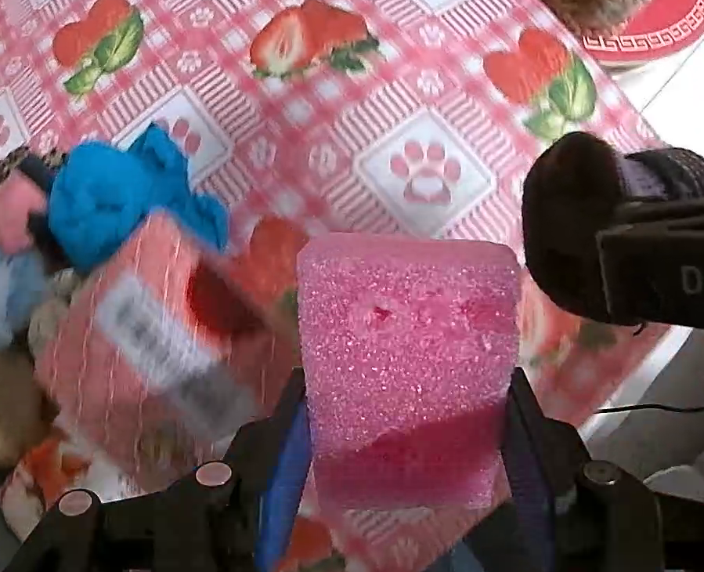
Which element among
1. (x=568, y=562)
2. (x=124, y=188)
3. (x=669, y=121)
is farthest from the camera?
(x=669, y=121)

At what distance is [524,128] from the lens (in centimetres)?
31.1

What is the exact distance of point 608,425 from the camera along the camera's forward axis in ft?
2.78

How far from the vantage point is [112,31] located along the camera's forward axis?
0.31 meters

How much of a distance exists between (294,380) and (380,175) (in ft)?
0.72

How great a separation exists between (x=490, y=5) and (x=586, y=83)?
9.8 centimetres

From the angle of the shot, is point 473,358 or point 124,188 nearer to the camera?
point 473,358

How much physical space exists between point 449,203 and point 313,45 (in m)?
0.15

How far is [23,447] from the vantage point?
25.2 cm

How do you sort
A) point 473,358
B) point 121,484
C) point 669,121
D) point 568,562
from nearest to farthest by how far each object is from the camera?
1. point 568,562
2. point 473,358
3. point 121,484
4. point 669,121

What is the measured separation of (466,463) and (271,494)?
5.3 cm

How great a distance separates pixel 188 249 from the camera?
150 mm

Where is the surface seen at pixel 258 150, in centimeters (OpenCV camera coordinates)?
(-6.3, -8.8, 30.5)

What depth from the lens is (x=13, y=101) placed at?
0.30 meters

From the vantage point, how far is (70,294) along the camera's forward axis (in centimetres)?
23.8

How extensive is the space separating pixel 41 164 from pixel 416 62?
259 mm

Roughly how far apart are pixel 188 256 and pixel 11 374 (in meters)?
0.22

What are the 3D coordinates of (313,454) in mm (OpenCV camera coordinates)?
(-10, 41, 112)

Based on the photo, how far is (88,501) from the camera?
0.232ft

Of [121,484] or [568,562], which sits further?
[121,484]

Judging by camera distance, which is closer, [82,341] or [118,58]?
[82,341]

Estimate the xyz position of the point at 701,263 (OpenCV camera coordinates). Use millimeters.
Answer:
(62, -3, 69)

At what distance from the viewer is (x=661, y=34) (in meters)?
0.53
